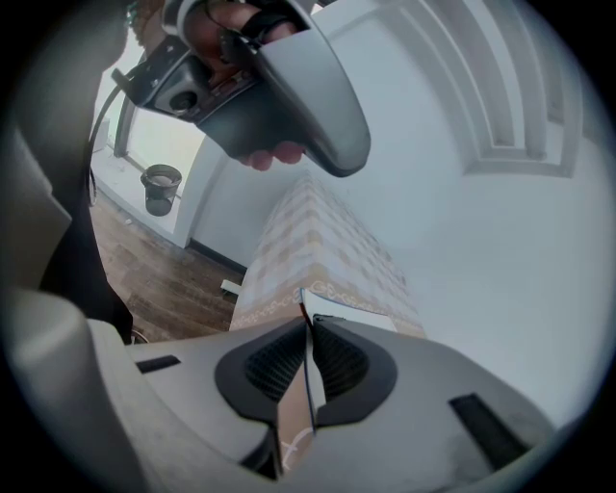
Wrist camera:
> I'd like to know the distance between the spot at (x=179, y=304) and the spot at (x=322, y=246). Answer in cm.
93.5 centimetres
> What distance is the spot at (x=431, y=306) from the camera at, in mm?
468 millimetres
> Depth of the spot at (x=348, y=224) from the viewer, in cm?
45.2 centimetres
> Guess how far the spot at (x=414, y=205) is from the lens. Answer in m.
0.700 metres
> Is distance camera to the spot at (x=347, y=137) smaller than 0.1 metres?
Yep
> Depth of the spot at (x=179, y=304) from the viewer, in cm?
63.5 centimetres
